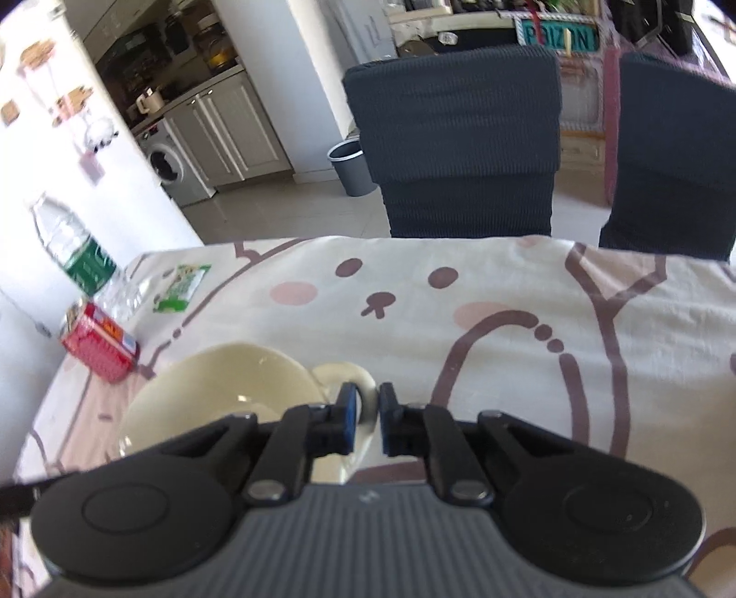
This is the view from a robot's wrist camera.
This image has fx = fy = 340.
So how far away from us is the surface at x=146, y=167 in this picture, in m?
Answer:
0.841
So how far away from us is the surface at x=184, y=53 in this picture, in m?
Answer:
1.838
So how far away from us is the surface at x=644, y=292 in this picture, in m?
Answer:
0.198
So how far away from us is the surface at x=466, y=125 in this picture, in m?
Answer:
0.525
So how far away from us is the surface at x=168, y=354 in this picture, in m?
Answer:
0.311
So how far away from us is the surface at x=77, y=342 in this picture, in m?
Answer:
0.256
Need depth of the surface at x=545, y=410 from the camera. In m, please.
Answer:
0.182
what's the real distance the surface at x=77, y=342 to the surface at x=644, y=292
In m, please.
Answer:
0.516
